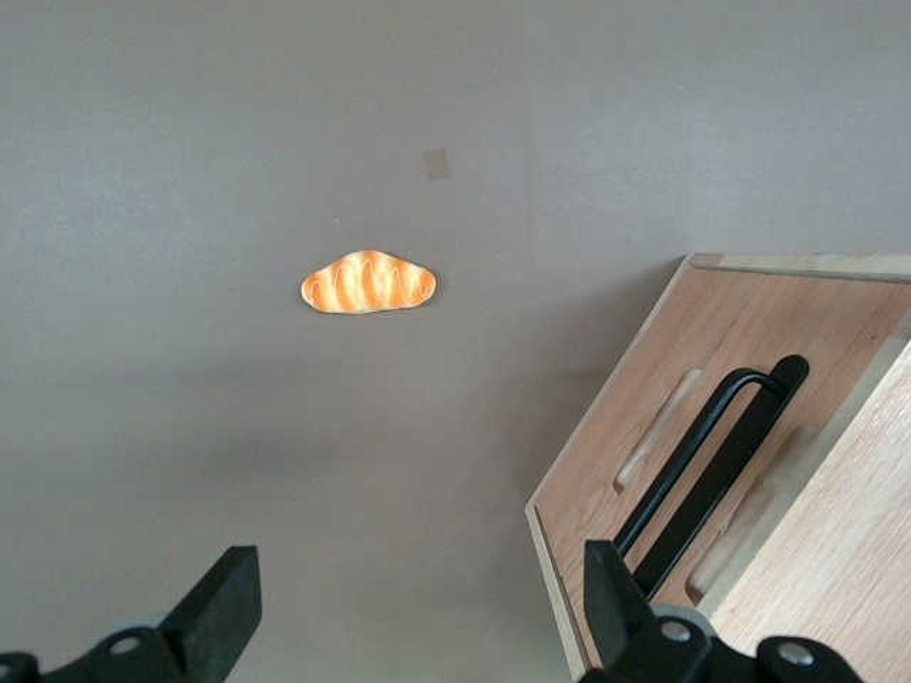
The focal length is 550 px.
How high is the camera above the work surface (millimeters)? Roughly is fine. 585mm
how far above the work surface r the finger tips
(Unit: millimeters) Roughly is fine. 433mm
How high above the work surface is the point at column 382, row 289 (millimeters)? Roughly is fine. 31mm
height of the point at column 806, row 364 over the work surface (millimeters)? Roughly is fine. 266mm
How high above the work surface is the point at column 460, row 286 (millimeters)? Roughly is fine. 0mm
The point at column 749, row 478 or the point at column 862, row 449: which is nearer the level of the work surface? the point at column 749, row 478
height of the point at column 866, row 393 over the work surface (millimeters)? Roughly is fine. 320mm
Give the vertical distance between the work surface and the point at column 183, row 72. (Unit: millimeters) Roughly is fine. 0mm
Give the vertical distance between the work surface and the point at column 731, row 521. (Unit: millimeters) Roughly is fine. 288mm
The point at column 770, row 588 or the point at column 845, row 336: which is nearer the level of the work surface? the point at column 845, row 336
